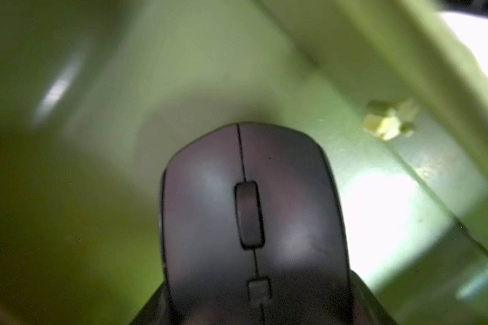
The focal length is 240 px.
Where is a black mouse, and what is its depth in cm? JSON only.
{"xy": [255, 246], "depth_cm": 7.2}
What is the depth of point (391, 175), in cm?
10.8
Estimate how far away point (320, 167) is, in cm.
7.5
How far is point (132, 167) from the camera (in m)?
0.11
